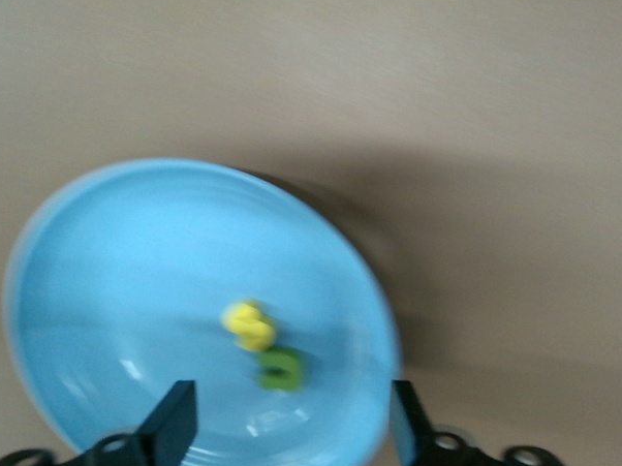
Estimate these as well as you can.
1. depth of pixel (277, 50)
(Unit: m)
Pixel (277, 50) appears at a camera distance of 0.173 m.
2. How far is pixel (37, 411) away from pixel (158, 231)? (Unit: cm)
The Euclidean distance from pixel (37, 411) to pixel (158, 231) measures 15.9 cm.
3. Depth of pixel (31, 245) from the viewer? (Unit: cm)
From the viewpoint of this photo, pixel (31, 245) is 19.2 cm away.
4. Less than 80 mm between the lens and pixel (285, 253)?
no
